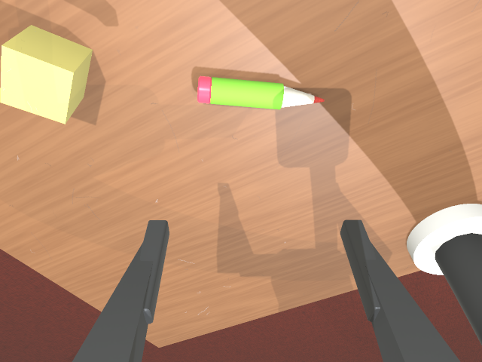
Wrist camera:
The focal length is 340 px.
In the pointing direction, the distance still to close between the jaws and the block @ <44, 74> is 0.090 metres.
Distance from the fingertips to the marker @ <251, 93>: 0.112 metres.
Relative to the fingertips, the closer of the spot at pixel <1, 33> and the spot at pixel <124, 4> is the spot at pixel <124, 4>.
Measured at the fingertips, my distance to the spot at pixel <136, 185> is 0.180 metres.
